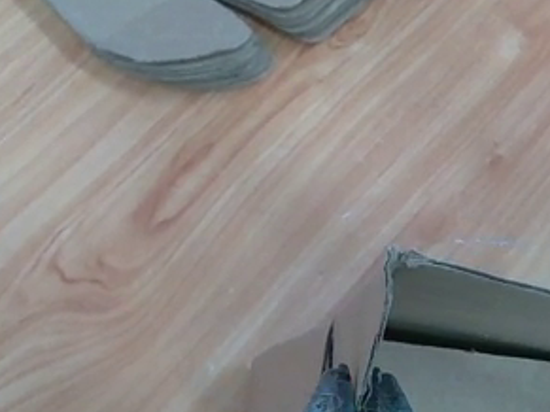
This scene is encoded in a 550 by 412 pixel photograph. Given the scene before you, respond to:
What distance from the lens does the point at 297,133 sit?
15.44 inches

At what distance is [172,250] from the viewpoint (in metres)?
0.37

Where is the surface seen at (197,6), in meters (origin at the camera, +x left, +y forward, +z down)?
(0.033, 0.382, -0.088)

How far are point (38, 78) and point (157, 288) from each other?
0.11m

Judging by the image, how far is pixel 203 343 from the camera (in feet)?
1.17

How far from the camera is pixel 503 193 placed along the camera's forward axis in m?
0.39

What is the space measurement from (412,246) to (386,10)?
0.12 metres

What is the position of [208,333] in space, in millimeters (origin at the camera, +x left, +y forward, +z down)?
(28, 357, 56)

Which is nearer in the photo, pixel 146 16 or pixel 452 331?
pixel 452 331

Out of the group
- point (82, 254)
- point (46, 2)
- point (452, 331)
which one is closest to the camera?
point (452, 331)

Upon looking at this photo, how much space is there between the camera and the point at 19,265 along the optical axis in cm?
35.8

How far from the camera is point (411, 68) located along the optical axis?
0.41 metres

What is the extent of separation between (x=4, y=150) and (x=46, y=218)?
0.117 feet

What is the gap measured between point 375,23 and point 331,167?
82mm

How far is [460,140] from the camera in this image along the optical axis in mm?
401

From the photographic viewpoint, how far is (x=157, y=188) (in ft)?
1.23

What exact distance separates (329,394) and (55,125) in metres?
0.28

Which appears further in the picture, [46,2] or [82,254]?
[46,2]

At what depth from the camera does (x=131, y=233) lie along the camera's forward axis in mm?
368

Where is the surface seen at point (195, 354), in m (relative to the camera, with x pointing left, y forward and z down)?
(0.033, 0.353, 0.064)

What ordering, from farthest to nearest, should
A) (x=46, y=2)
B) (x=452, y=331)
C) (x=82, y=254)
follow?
(x=46, y=2)
(x=82, y=254)
(x=452, y=331)

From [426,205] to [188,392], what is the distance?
0.14 meters

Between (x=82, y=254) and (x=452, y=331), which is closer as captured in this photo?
(x=452, y=331)
